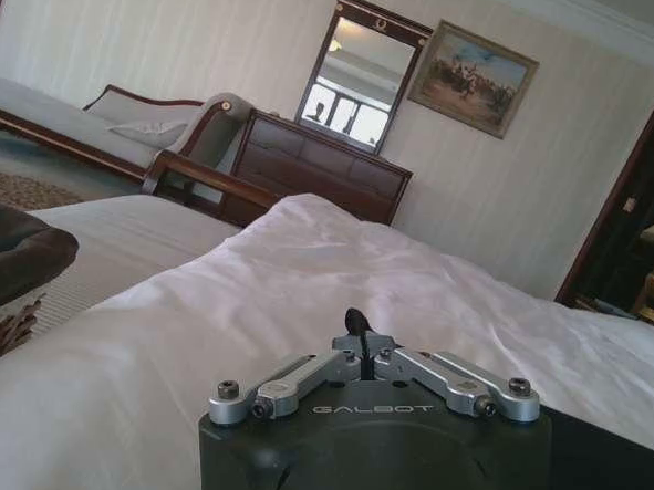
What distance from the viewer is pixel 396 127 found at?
331.1cm

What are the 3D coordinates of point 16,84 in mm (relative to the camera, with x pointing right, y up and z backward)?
(-2158, 1115, -3052)

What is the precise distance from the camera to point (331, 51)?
3175 millimetres

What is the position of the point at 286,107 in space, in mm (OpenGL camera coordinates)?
(-306, 1031, -3282)

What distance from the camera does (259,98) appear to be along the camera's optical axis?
3.275 meters

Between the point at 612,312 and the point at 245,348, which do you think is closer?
the point at 245,348

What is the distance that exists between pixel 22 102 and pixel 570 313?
3.048 m

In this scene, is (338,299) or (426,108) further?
(426,108)

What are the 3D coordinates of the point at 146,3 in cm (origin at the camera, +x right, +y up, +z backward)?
(-129.6, 173.6, -313.9)

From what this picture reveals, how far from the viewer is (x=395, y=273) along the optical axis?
2.802 feet

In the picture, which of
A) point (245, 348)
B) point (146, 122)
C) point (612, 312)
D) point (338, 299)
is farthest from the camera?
point (146, 122)

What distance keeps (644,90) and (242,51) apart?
9.813 ft

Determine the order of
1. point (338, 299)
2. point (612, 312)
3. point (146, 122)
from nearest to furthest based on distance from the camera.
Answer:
point (338, 299) < point (612, 312) < point (146, 122)

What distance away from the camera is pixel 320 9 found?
314.5 centimetres

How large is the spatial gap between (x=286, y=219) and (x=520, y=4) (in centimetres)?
314.9

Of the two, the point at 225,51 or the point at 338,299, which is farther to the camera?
the point at 225,51

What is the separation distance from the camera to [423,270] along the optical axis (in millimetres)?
955

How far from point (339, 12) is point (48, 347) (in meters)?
3.341

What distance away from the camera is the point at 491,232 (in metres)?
3.423

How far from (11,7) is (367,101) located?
2.621 m

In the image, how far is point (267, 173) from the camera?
2925 mm

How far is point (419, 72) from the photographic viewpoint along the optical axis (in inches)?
126.71

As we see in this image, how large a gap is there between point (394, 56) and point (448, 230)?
137.4 centimetres
